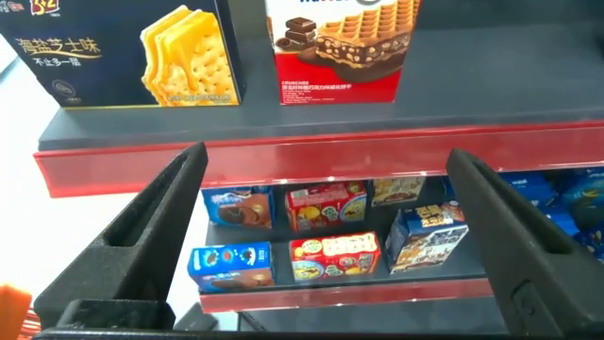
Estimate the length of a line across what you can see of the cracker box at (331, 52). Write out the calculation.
Actual span ~ 9.4 cm
Edges: (275, 52), (406, 52)
Apparent span = 406 - 275 = 131 px
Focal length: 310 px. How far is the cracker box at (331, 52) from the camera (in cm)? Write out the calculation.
Depth = focal length * actual span / apparent span = 310 * 9.4 / 131 = 22.2 cm
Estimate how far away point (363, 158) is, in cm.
25.1
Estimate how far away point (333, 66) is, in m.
0.23
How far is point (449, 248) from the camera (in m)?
0.52
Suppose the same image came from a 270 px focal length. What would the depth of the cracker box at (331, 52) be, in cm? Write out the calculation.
Depth = focal length * actual span / apparent span = 270 * 9.4 / 131 = 19.4 cm
